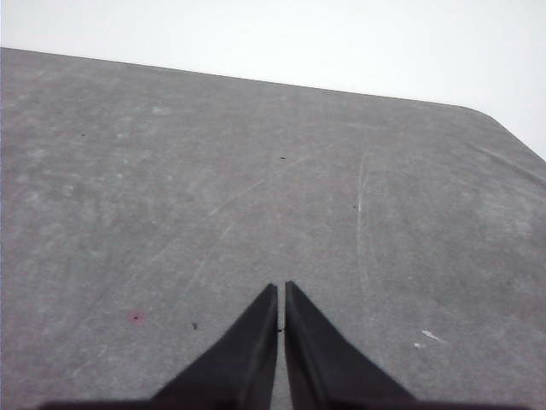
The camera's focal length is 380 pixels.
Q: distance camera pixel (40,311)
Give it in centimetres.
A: 23.7 centimetres
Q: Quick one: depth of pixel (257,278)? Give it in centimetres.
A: 28.5 centimetres
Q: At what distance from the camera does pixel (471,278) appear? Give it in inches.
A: 12.4 inches
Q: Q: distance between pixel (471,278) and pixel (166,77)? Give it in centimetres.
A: 54.2 centimetres
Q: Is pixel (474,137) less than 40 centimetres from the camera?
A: no
